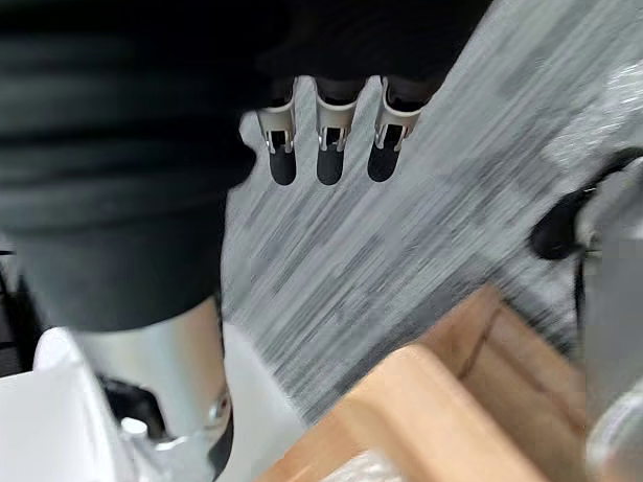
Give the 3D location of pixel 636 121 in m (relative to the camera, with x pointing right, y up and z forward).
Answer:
(0.479, 0.181, 0.495)

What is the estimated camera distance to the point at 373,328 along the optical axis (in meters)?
0.71

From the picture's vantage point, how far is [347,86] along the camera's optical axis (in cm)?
12.4

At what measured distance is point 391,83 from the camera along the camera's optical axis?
0.386 ft

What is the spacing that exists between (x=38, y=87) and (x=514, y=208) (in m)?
0.65

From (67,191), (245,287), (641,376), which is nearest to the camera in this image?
(67,191)

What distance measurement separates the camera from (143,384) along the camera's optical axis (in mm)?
58

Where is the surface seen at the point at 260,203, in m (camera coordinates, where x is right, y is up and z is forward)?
(-0.166, 0.102, 0.858)

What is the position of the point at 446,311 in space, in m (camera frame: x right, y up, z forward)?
(0.247, -0.139, 0.627)

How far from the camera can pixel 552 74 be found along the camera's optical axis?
546 millimetres

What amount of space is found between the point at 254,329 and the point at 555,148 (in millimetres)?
789

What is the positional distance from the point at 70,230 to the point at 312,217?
2.419 ft

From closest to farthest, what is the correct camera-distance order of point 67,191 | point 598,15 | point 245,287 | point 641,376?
1. point 67,191
2. point 641,376
3. point 598,15
4. point 245,287

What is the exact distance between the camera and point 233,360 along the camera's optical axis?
0.84 m

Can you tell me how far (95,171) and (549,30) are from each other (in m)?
0.73

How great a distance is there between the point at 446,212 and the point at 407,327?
25.0 cm

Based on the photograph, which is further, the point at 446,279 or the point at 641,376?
the point at 446,279

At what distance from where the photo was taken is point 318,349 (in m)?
0.79

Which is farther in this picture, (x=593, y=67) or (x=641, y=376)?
(x=593, y=67)

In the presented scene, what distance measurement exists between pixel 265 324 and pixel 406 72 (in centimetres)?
86.6

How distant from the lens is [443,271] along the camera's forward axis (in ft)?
2.06

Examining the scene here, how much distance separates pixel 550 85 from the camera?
1.795ft

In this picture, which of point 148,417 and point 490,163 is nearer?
point 148,417
